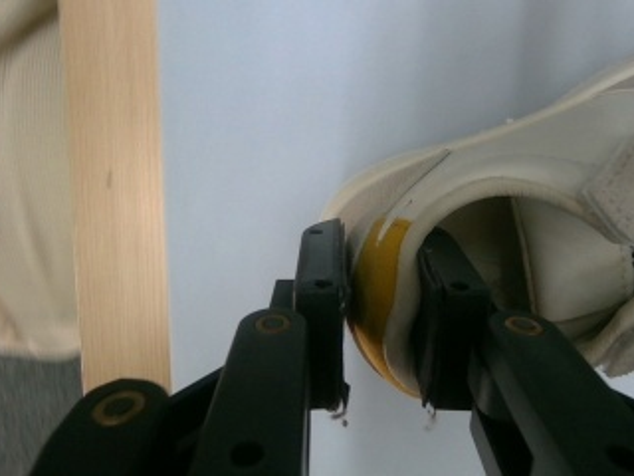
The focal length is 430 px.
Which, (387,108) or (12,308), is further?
(12,308)

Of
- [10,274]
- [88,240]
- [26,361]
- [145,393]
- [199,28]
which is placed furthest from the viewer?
[26,361]

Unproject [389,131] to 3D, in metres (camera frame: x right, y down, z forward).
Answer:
(0.027, -0.040, 0.162)

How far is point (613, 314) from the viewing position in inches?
4.06

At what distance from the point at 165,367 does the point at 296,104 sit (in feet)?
0.408

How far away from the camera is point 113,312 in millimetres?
186

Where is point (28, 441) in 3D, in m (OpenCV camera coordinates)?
(-0.560, 0.395, 0.850)

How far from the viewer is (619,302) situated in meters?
0.101

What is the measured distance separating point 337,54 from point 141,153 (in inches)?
3.41

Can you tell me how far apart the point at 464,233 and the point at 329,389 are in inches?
2.79

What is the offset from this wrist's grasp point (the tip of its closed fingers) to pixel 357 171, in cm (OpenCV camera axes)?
(0.3, -3.2, 5.1)

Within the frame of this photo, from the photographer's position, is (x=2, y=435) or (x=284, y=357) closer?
(x=284, y=357)

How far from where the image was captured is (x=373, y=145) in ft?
0.533

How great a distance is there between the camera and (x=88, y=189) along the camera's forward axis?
0.180 m

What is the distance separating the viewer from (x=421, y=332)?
8.7cm

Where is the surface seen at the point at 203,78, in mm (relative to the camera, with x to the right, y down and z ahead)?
(-41, -58, 158)

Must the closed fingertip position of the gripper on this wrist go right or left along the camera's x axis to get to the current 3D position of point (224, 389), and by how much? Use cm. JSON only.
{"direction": "left", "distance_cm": 2.5}

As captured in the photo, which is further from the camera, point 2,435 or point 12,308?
point 2,435

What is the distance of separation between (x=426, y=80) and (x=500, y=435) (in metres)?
0.129

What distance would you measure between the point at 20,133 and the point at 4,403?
2.744 feet

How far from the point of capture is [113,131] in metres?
0.176

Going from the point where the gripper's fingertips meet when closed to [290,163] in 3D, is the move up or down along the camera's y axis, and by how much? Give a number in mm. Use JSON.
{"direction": "up", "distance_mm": 34}

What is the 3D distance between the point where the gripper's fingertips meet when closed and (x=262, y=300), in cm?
7.0

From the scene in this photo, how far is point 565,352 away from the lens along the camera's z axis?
6.4 cm

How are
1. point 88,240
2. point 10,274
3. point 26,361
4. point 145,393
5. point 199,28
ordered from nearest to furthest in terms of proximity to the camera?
1. point 145,393
2. point 199,28
3. point 88,240
4. point 10,274
5. point 26,361

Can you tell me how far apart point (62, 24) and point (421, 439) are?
8.92 inches

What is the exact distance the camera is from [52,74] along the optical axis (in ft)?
0.763
